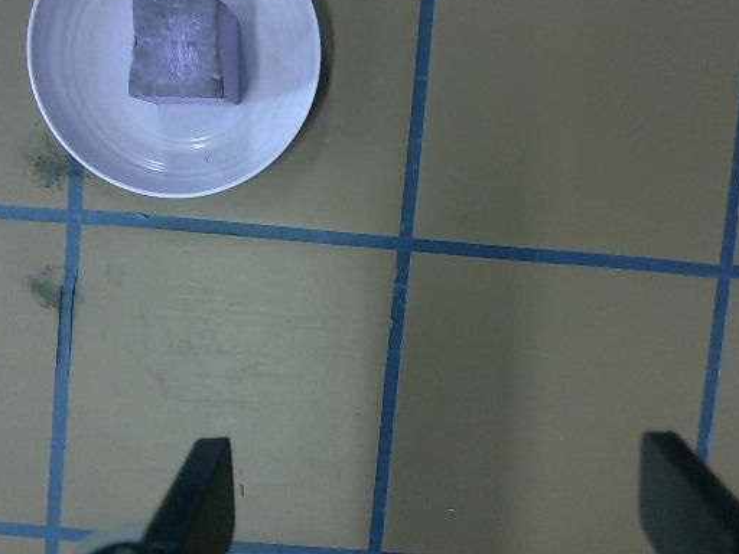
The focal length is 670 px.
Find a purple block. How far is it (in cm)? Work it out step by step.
Pixel: (188, 36)
Endpoints: (133, 49), (238, 49)
Size in pixels = 238 − 133 = 105 px
Actual size ≈ 7.0 cm
Distance = focal length × actual size ÷ size in pixels = 670 × 7.0 ÷ 105 = 44.7 cm
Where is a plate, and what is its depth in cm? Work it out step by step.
Pixel: (181, 150)
Endpoints: (26, 50), (319, 50)
Size in pixels = 319 − 26 = 293 px
Actual size ≈ 19.8 cm
Distance = focal length × actual size ÷ size in pixels = 670 × 19.8 ÷ 293 = 45.3 cm
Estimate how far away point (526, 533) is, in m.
0.509
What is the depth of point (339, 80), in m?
0.485
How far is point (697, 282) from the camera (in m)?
0.501
